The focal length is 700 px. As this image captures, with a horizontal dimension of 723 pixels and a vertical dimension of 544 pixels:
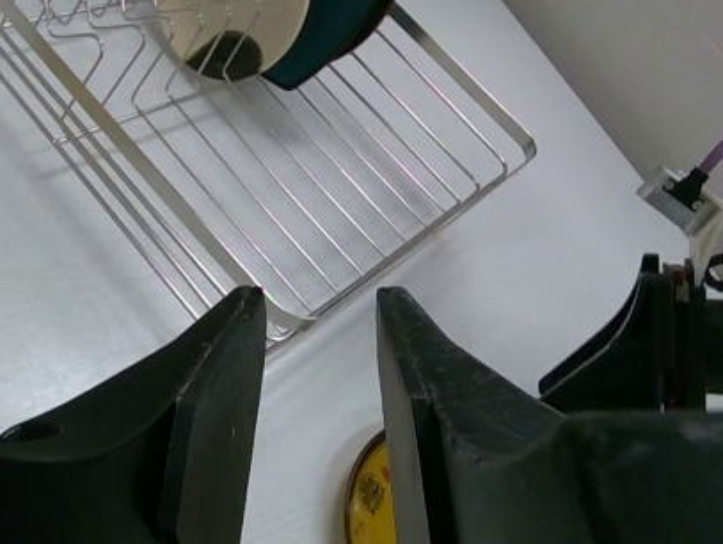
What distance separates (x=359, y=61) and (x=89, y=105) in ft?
1.183

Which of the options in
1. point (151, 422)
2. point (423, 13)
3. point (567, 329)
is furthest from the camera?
point (423, 13)

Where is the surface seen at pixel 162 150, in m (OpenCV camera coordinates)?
(-0.151, -0.093, 0.518)

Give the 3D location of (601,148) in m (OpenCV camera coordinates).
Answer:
(0.294, -0.152, 0.849)

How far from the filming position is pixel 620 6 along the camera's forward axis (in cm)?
86.5

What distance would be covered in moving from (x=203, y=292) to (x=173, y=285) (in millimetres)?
21

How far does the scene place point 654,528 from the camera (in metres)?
0.032

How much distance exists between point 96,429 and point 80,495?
0.080 feet

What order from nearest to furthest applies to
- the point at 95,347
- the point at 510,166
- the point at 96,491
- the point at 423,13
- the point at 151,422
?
the point at 96,491
the point at 151,422
the point at 95,347
the point at 510,166
the point at 423,13

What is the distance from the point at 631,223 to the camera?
0.787 m

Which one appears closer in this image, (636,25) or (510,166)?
(510,166)

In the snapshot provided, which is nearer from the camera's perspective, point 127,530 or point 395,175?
point 127,530

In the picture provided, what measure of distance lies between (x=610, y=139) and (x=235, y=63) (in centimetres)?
52.6

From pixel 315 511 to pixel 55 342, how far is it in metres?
0.184

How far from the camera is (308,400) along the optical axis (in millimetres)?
467

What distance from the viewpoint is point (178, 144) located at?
0.529m

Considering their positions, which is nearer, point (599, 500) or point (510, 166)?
point (599, 500)

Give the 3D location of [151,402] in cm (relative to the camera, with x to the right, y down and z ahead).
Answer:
(-2.5, 1.6, 8.5)

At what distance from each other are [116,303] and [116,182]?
0.099 meters

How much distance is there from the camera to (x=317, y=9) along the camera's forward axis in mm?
531

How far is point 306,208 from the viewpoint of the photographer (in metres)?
0.558

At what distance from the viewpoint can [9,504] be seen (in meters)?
0.047

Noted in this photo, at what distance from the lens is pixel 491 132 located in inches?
29.49
